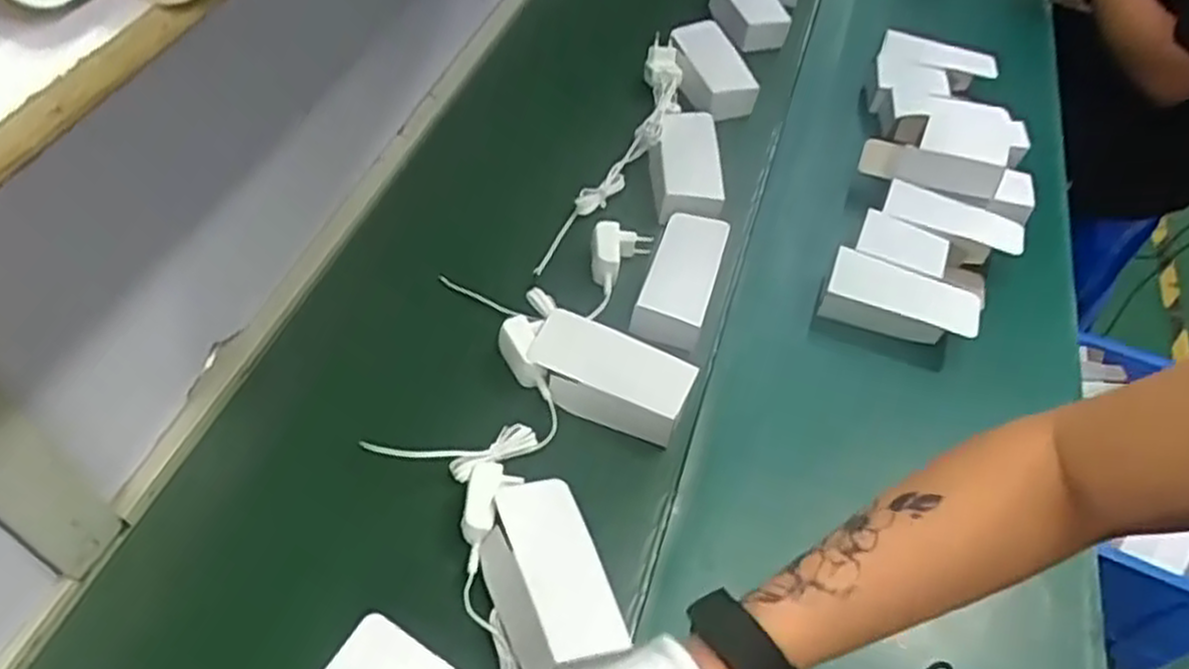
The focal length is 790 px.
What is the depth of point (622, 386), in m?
0.68
